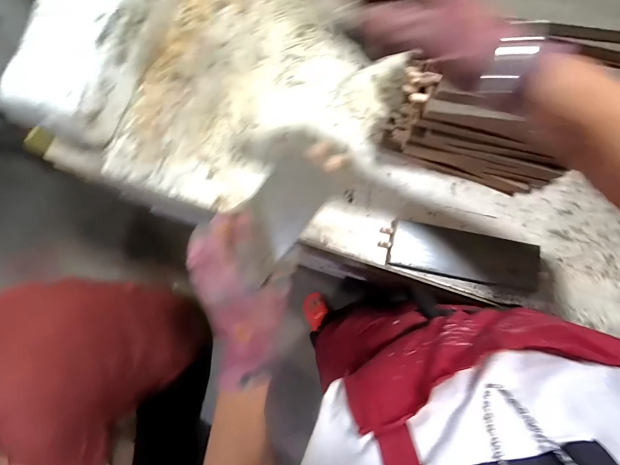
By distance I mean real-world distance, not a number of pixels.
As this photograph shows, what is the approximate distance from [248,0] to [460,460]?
2.235 ft

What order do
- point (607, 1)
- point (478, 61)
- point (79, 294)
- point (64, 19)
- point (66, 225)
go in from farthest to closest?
point (66, 225), point (79, 294), point (64, 19), point (607, 1), point (478, 61)

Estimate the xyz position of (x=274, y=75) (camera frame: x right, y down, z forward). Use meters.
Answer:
(-0.057, -0.254, 0.542)

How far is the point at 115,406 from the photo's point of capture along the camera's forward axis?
29.29 inches

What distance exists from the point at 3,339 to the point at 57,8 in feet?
1.897

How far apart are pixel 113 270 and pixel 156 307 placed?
2.445 ft

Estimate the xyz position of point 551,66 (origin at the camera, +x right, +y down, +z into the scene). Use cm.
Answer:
(16.7, -11.5, 23.4)

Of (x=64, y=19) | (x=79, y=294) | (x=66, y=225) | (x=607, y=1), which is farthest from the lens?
(x=66, y=225)

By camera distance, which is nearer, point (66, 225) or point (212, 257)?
point (212, 257)

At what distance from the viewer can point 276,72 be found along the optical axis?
54.5cm

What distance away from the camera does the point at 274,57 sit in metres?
0.551

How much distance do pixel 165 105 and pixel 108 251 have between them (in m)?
1.202

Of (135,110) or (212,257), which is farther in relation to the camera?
(135,110)

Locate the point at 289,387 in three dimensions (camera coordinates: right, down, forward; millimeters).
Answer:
(-78, 583, 1279)

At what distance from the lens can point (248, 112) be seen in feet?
1.747

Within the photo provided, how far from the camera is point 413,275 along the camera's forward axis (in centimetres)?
48.3

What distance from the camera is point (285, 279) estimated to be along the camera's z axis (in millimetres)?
364

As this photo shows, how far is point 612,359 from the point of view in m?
0.220

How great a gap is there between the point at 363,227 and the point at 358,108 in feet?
0.636

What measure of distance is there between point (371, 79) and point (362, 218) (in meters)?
0.234

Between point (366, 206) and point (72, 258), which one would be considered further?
point (72, 258)

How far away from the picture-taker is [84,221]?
4.749 ft

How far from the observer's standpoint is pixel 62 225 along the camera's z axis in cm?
140.6
